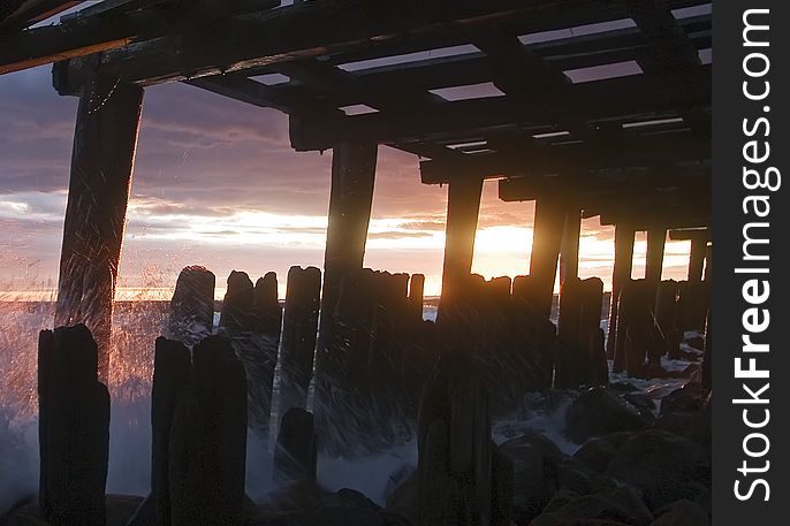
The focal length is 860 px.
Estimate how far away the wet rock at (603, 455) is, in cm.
535.4
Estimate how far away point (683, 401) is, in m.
7.279
